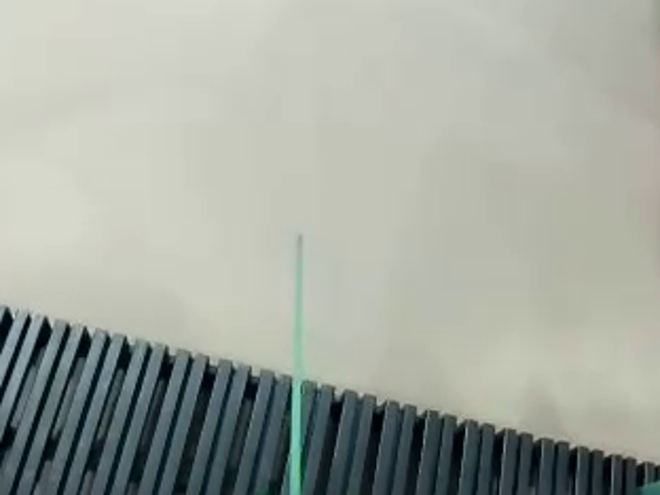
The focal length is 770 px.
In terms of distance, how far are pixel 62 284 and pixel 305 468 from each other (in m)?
0.128

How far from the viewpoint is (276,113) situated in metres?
0.367

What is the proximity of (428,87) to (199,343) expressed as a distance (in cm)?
18.7

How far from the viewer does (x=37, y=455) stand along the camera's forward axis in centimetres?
24.3

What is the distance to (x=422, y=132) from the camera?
0.376m

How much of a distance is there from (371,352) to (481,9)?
9.40 inches

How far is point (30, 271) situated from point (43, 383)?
6.4cm

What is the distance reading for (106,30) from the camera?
14.90 inches

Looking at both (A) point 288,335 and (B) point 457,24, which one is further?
(B) point 457,24

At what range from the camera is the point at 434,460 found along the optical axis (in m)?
0.270

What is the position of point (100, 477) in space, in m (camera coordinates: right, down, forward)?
(-0.079, 0.078, 0.244)

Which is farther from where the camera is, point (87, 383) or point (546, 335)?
point (546, 335)

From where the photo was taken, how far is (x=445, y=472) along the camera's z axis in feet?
0.883

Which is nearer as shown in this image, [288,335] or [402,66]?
[288,335]

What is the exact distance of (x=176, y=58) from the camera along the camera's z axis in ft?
1.229

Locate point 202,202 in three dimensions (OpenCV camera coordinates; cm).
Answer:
(-5.6, -2.1, 33.2)

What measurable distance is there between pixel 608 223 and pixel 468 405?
5.21 inches

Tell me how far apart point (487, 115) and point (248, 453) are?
8.84 inches

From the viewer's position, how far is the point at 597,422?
312 mm

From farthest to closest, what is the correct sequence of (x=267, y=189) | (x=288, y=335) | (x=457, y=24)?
(x=457, y=24), (x=267, y=189), (x=288, y=335)

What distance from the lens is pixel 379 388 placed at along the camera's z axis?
30.2cm

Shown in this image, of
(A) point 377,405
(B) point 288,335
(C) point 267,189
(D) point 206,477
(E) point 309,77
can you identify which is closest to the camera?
(D) point 206,477

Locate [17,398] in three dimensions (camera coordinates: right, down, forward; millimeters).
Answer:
(-113, 53, 253)
